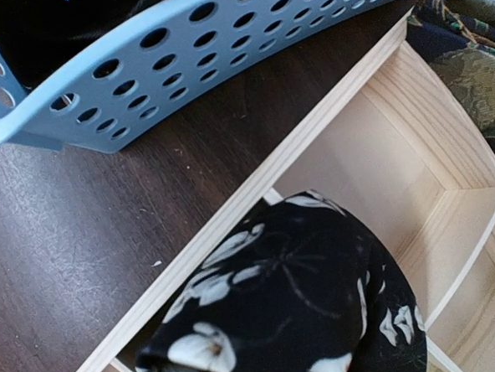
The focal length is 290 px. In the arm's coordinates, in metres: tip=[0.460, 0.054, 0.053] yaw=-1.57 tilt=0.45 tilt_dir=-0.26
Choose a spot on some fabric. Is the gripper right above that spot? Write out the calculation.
Fabric: pixel (467, 35)
Spot straight below the gripper: (253, 306)
Gap right in the image ~ 0.088 m
Gap up in the image ~ 0.121 m
Image right, in the arm's axes = (cos(yaw), sin(yaw)) = (cos(-1.57), sin(-1.57)) = (0.001, -1.000)
Image up, in the arm's axes = (-sin(yaw), cos(yaw)) = (1.000, 0.001)
Move = gap right * image right + gap up * image up = 0.088 * (0.001, -1.000) + 0.121 * (1.000, 0.001) = (0.121, -0.088) m
Target = tip + move = (0.460, 0.054) + (0.121, -0.088) = (0.581, -0.034) m
Distance to move = sqrt(0.121**2 + (-0.088)**2) = 0.150 m
Lined up (within 0.02 m)? 0.150 >= 0.02, so no
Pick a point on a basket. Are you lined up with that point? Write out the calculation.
Basket: pixel (192, 40)
Spot straight below the gripper: (253, 306)
Gap right in the image ~ -0.022 m
Gap up in the image ~ 0.100 m
Image right, in the arm's axes = (cos(yaw), sin(yaw)) = (cos(-1.57), sin(-1.57)) = (0.001, -1.000)
Image up, in the arm's axes = (-sin(yaw), cos(yaw)) = (1.000, 0.001)
Move = gap right * image right + gap up * image up = -0.022 * (0.001, -1.000) + 0.100 * (1.000, 0.001) = (0.100, 0.022) m
Target = tip + move = (0.460, 0.054) + (0.100, 0.022) = (0.560, 0.076) m
Distance to move = sqrt(0.100**2 + 0.022**2) = 0.102 m
Lined up (within 0.02 m)? 0.102 >= 0.02, so no
